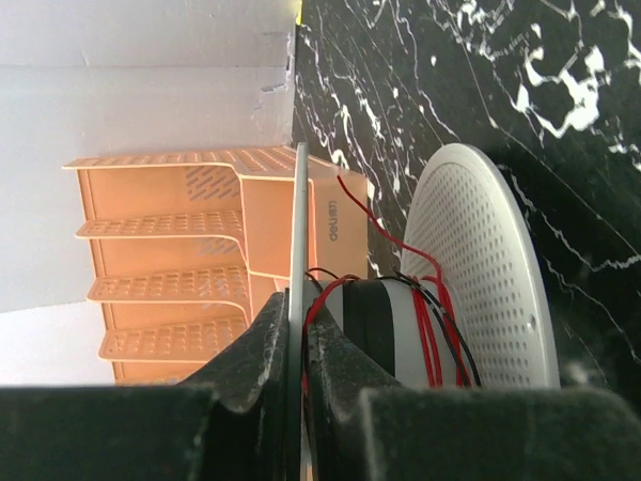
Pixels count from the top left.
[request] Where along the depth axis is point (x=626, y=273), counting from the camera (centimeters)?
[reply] about 14.3 cm
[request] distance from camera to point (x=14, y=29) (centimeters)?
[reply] about 46.8 cm
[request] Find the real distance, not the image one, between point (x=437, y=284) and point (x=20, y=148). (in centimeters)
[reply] about 57.8 cm
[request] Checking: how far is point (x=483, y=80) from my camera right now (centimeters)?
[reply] about 20.1 cm
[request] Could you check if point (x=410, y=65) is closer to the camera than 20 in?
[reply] yep
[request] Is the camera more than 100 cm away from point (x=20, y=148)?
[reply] nope
